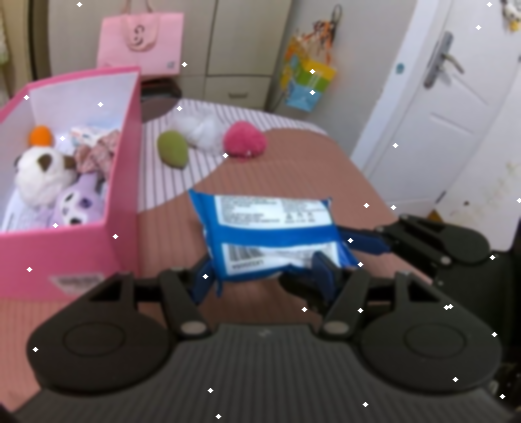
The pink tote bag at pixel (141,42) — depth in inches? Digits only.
25.3
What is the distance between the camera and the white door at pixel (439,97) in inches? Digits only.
25.4
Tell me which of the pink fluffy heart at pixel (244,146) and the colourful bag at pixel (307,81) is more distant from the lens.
colourful bag
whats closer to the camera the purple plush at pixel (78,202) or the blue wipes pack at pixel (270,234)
blue wipes pack
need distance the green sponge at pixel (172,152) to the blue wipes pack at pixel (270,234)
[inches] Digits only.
7.8
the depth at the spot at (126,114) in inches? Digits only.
7.3
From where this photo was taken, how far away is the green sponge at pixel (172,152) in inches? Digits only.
11.6
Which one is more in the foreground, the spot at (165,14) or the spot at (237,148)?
spot at (237,148)
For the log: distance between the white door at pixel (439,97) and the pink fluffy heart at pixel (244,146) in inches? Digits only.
31.0
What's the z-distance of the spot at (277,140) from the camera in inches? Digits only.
16.2
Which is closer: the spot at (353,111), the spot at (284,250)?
spot at (284,250)
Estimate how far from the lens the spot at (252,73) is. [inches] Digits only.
42.2
